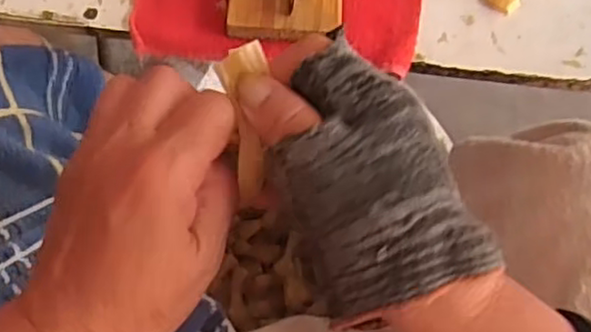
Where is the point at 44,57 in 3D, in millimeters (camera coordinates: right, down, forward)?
(-175, -75, 449)

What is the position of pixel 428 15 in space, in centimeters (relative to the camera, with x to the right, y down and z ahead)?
(7.2, -8.3, 37.8)

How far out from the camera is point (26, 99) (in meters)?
0.431

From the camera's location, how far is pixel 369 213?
246 mm

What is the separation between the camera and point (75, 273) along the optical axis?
0.256 meters

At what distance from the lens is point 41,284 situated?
0.264 metres

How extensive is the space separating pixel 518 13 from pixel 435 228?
18.2 centimetres

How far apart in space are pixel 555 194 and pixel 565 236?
26 millimetres

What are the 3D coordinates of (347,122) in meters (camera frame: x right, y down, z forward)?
(0.018, -0.017, 0.255)

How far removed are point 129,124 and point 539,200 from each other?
25.4 cm

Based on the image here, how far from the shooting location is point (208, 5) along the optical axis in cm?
36.9

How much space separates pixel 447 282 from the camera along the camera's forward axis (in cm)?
25.1

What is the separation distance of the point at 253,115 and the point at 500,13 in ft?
0.584

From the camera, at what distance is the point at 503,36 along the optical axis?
1.242ft

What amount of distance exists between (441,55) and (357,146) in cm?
14.6

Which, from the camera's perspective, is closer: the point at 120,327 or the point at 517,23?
the point at 120,327

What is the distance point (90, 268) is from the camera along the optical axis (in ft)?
0.831

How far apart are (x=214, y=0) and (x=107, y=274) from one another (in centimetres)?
18.0

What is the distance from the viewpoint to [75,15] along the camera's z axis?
0.369 meters
